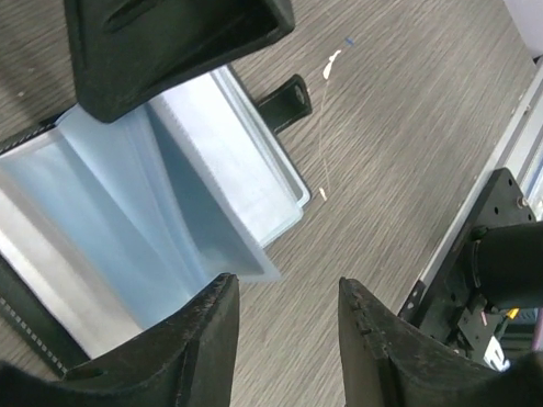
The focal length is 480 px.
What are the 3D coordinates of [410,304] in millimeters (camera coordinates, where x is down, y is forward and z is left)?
(69, 316, -95)

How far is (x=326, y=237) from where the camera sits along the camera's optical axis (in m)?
0.28

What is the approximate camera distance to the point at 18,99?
200 mm

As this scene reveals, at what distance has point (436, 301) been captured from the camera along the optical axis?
0.32 metres

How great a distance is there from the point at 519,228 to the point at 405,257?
0.284 feet

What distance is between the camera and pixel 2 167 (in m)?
0.18

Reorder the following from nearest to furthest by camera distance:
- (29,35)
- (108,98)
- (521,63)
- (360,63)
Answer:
(108,98) → (29,35) → (360,63) → (521,63)

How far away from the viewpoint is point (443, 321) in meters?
0.32

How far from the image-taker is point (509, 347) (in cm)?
37.7

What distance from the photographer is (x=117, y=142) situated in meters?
0.18

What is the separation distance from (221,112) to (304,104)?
52mm

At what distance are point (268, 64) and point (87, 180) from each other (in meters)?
0.13

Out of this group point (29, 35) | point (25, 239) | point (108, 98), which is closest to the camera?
point (108, 98)

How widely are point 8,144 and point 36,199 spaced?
2.5 centimetres

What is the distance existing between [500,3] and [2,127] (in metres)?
0.48

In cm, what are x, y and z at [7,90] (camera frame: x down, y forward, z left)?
(-4.5, 19.9, 10.7)

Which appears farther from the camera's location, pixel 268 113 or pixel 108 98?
pixel 268 113

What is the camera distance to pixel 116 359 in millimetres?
82

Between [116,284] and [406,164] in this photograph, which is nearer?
[116,284]

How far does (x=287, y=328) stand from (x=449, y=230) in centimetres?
17.1

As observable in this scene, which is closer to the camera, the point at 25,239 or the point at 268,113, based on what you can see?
the point at 25,239

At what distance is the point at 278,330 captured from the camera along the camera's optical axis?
0.824 ft

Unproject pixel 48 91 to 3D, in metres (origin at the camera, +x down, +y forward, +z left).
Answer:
(-0.047, 0.208, 0.094)
